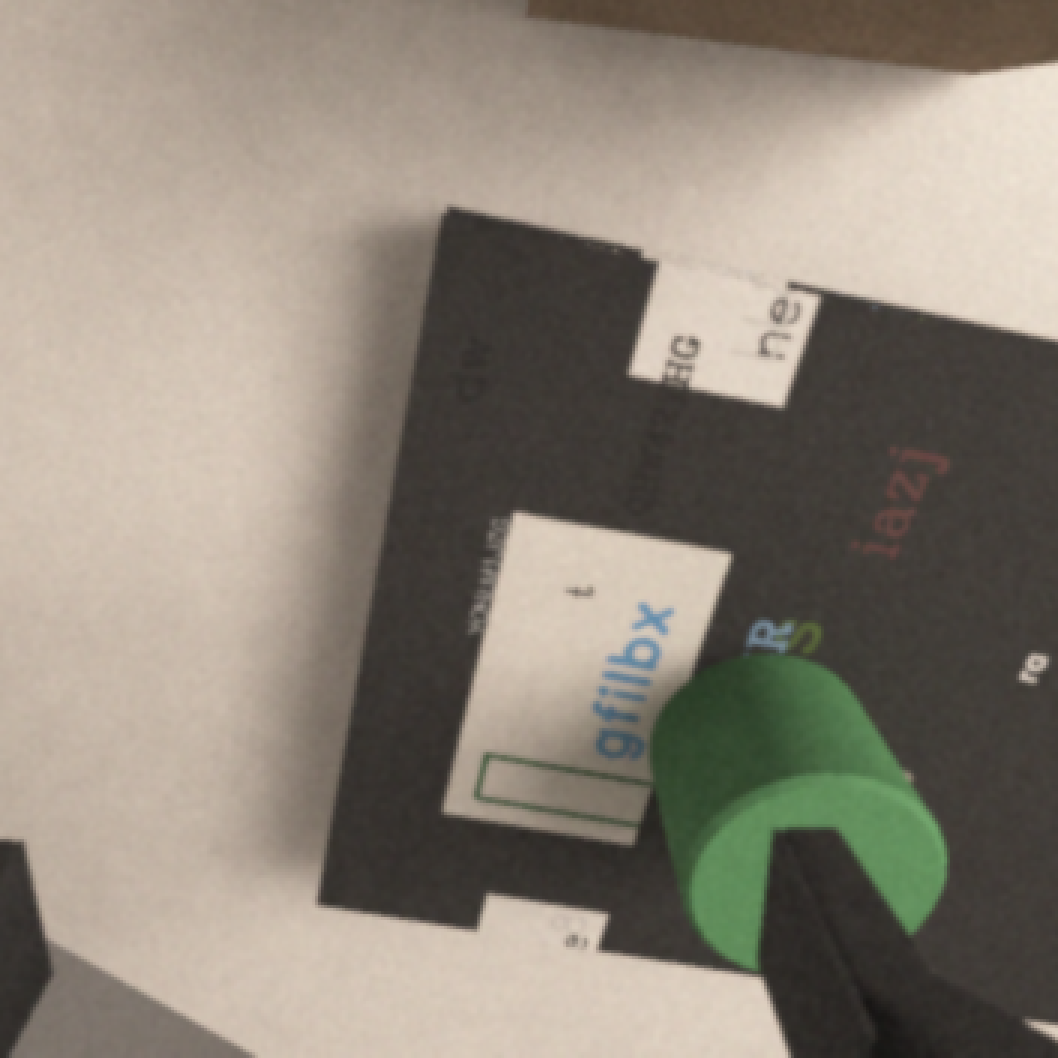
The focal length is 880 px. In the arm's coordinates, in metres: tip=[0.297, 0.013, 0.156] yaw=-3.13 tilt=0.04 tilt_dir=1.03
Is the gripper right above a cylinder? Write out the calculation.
Cylinder: pixel (780, 771)
Spot straight below the gripper: (435, 649)
Gap right in the image ≈ 0.056 m
Gap up in the image ≈ -0.002 m
Image right, in the arm's axes = (cos(yaw), sin(yaw)) = (cos(-3.13), sin(-3.13)) = (-1.000, -0.012)
Image up, in the arm's axes = (-sin(yaw), cos(yaw)) = (0.012, -1.000)
Move = gap right × image right + gap up × image up = 0.056 × (-1.000, -0.012) + (-0.002) × (0.012, -1.000) = (-0.056, 0.001) m
New position = tip + move = (0.297, 0.013) + (-0.056, 0.001) = (0.241, 0.014) m
Length of the move = √((-0.056)² + 0.001²) = 0.056 m
Lined up (within 0.02 m)? 0.056 ≥ 0.02, so no
